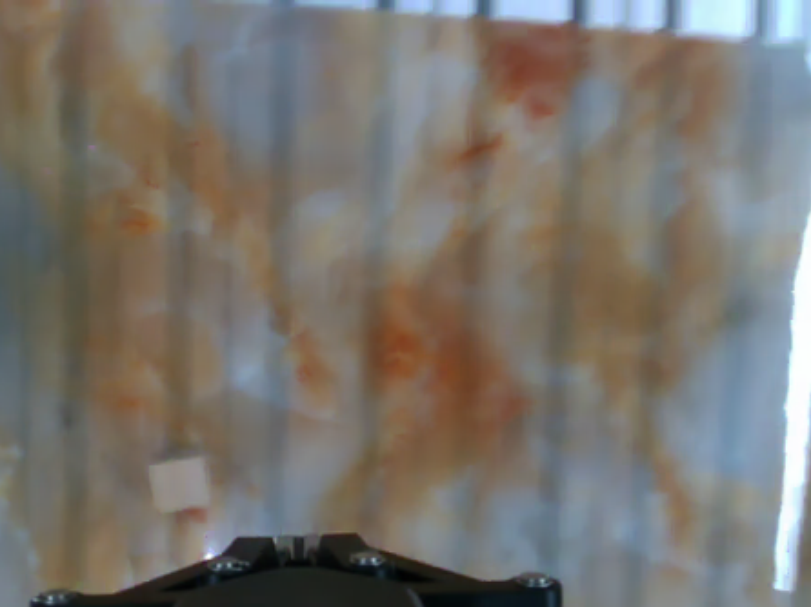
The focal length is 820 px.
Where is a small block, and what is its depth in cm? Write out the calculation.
Location: (179, 478)
Opposite edges: (151, 489), (208, 481)
Size in pixels = √((208 − 151)² + (489 − 481)²) = 58 px
Actual size ≈ 2.5 cm
Depth = focal length × actual size / size in pixels = 820 × 2.5 / 58 = 35.3 cm
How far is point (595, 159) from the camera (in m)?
0.360
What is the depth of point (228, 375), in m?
0.355
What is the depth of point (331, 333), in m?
0.358
